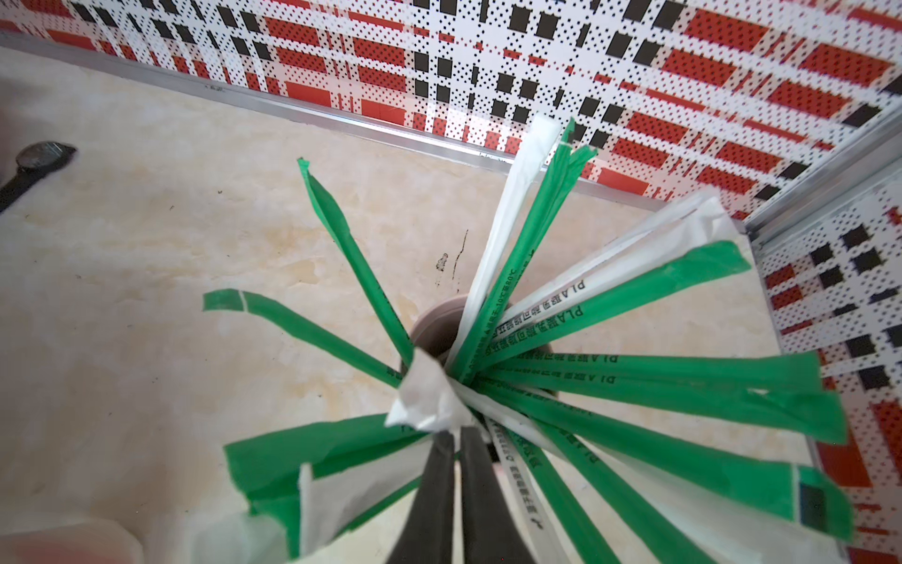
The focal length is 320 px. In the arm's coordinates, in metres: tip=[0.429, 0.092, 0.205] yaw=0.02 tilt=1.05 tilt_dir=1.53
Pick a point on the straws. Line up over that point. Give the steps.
Straws: at (634, 386)
Going straight down, the gripper lands at: (430, 484)
Gap right in the image ≈ 0.080 m
Gap up in the image ≈ 0.028 m
Image right, in the arm's axes = (cos(yaw), sin(yaw)) = (cos(0.02), sin(0.02)) = (1.000, 0.020)
Image up, in the arm's axes = (-sin(yaw), cos(yaw)) = (-0.020, 1.000)
Move = gap right * image right + gap up * image up = 0.080 * (1.000, 0.020) + 0.028 * (-0.020, 1.000) = (0.079, 0.030) m
New position = tip + move = (0.429, 0.092) + (0.079, 0.030) = (0.508, 0.122) m
Length of the move = sqrt(0.079^2 + 0.030^2) = 0.085 m
Already lined up (within 0.02 m)? 0.085 >= 0.02, so no
